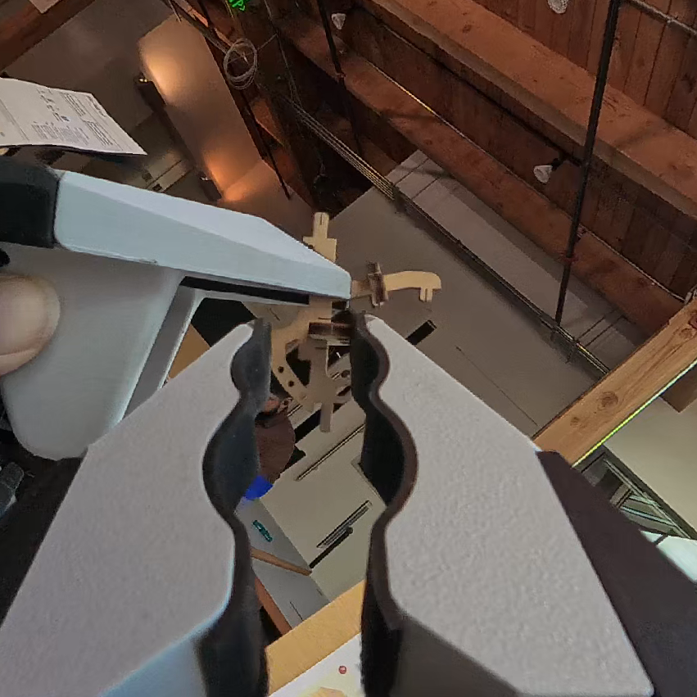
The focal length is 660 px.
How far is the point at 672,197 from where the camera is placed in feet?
10.963

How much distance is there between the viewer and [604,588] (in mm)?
75

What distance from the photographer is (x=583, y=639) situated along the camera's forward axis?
0.069 meters

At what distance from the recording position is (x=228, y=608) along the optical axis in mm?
71

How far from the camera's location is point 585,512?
85 millimetres

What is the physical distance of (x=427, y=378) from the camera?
112mm

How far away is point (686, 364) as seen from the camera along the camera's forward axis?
292.6 cm

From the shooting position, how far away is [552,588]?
7.4 centimetres

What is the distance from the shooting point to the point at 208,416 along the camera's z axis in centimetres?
10.1
